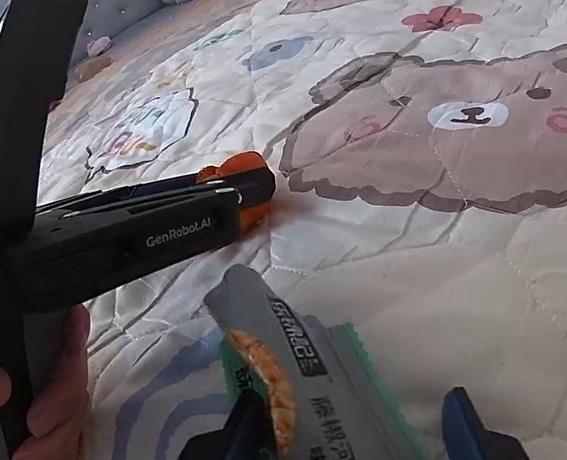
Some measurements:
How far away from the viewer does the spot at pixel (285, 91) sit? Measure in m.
0.342 metres
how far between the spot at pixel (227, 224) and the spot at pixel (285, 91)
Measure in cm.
22.5 centimetres
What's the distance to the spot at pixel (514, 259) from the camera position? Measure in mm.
143 millimetres
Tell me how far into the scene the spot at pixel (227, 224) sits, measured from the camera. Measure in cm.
15.0 centimetres
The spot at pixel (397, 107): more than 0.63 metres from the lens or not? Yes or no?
no
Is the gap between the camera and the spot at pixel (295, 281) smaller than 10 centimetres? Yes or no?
no
